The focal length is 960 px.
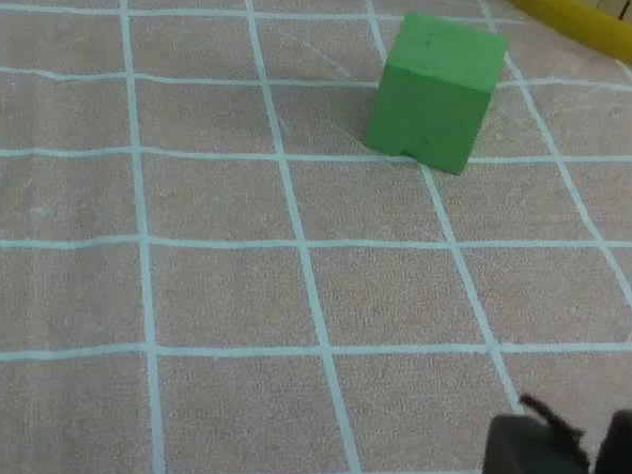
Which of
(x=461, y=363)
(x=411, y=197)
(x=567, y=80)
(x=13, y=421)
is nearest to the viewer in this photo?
(x=13, y=421)

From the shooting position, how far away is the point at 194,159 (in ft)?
1.01

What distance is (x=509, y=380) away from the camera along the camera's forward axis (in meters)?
0.27

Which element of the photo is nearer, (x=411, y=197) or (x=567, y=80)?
(x=411, y=197)

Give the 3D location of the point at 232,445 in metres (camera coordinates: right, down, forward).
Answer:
(-0.020, 0.051, 0.236)

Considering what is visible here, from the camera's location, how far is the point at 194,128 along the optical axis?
31.9 centimetres

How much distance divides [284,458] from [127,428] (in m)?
0.04

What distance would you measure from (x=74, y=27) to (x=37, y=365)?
0.15 m

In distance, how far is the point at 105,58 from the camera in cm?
33.7

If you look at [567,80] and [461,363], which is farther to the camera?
[567,80]

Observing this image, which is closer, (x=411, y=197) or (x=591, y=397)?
(x=591, y=397)

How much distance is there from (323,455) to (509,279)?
8.9 centimetres

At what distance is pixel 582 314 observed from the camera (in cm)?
29.3

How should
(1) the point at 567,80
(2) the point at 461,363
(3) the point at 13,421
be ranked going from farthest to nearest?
1. (1) the point at 567,80
2. (2) the point at 461,363
3. (3) the point at 13,421

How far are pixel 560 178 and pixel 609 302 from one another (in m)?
0.05

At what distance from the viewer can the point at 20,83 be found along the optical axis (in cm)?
31.7

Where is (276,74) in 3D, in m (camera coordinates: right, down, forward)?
(-0.014, -0.059, 0.348)

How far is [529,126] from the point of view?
0.35 m

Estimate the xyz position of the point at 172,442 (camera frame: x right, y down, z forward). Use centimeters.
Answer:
(-3.5, 5.0, 23.3)

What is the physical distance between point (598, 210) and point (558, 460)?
234 millimetres

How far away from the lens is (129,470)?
0.23m

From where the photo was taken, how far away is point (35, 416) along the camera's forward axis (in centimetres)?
23.0

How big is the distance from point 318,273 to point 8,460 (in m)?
0.10
